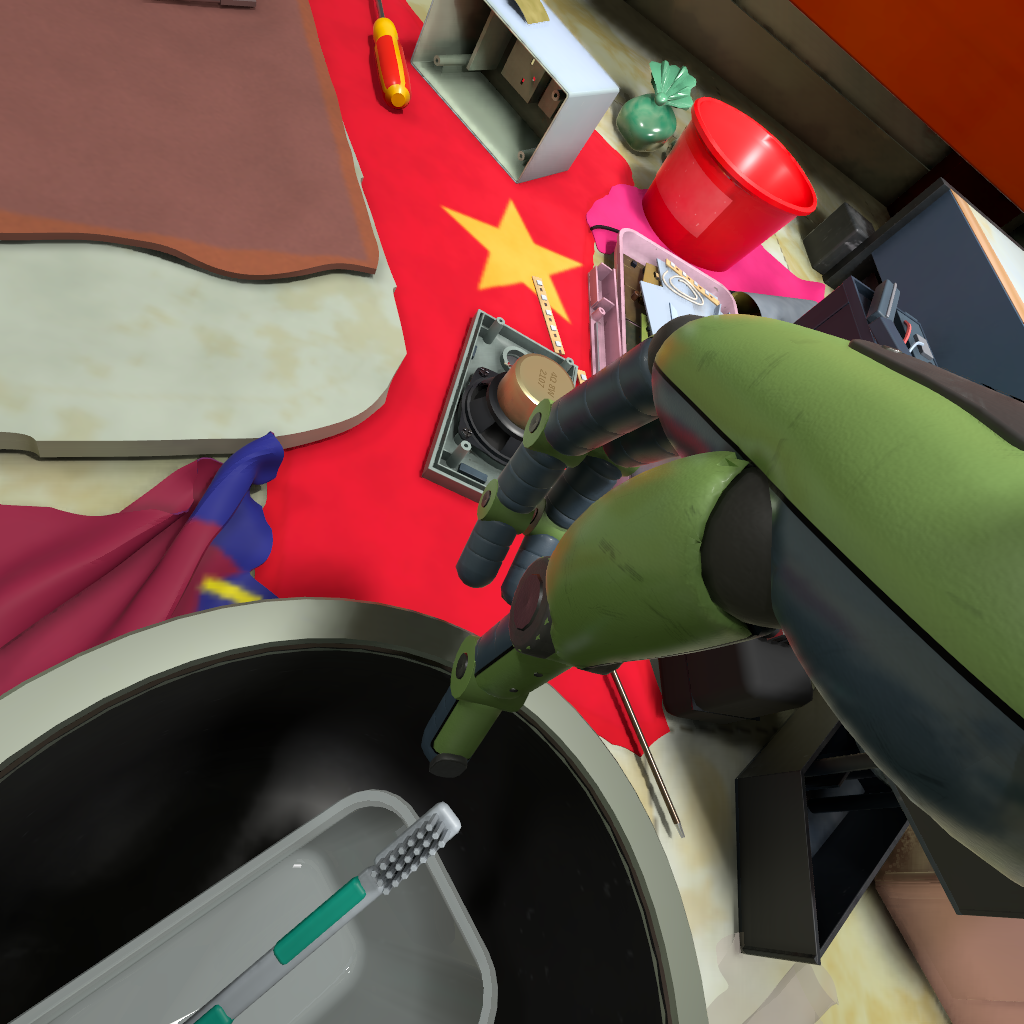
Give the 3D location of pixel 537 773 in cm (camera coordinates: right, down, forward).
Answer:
(0.9, 9.5, 22.2)

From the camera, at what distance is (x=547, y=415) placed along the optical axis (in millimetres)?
171

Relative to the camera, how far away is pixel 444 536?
37.4cm

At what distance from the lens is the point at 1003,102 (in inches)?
27.72

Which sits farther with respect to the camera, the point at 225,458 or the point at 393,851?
the point at 225,458

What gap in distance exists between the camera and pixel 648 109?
74.0cm

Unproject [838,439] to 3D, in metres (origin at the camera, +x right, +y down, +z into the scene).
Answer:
(0.037, -0.008, 0.070)

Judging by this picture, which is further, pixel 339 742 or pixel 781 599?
pixel 339 742

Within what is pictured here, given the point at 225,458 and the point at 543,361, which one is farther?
the point at 543,361

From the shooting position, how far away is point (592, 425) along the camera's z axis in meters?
0.153

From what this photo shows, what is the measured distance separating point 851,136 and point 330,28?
1062mm

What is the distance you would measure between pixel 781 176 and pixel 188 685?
2.683 feet

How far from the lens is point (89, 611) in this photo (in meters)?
0.266

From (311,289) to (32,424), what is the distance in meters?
0.178

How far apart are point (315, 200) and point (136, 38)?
0.161 m

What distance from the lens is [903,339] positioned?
0.586m

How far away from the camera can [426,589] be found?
35.2 centimetres

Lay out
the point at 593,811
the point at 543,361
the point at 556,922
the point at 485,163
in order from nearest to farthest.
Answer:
the point at 593,811 < the point at 556,922 < the point at 543,361 < the point at 485,163

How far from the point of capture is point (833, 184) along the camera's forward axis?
116.1cm

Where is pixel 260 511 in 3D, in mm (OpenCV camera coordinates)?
(-132, 0, 321)

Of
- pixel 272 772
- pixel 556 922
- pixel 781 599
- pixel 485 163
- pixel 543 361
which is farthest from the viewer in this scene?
pixel 485 163

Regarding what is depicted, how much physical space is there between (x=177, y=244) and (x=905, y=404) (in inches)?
15.39

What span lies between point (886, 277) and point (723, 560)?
93.2 cm
